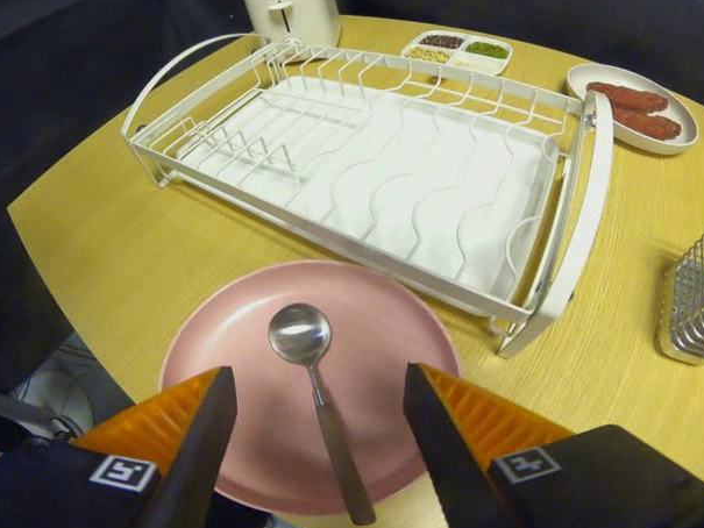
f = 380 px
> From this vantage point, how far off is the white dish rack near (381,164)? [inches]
13.8 in
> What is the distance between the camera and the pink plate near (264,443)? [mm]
218 mm
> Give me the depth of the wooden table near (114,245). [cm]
35.1 cm
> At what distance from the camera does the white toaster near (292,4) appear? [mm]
401 mm
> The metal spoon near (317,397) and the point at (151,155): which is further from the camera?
The point at (151,155)
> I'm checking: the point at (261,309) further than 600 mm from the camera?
No
